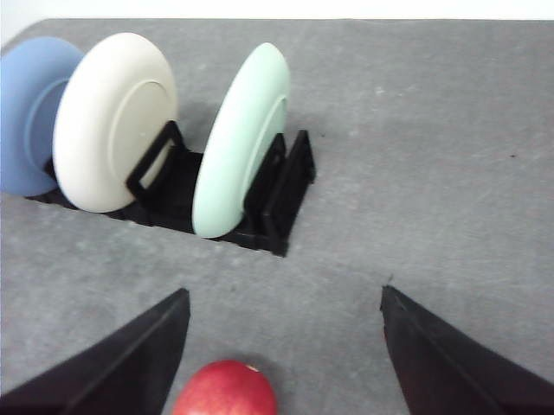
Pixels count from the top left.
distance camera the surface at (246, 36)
72.0 centimetres

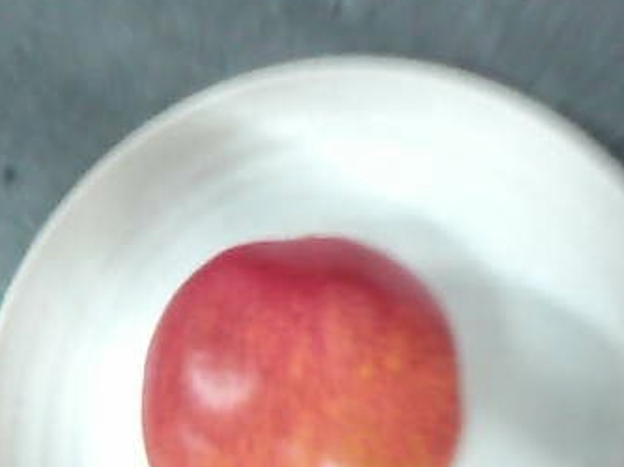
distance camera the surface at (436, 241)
24.2 centimetres

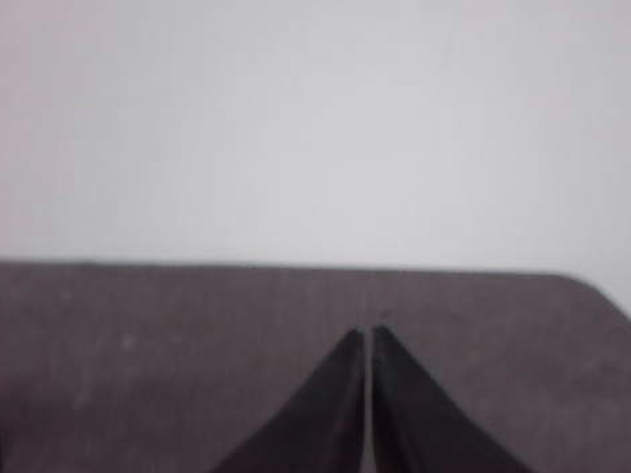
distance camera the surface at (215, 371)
56.8 centimetres

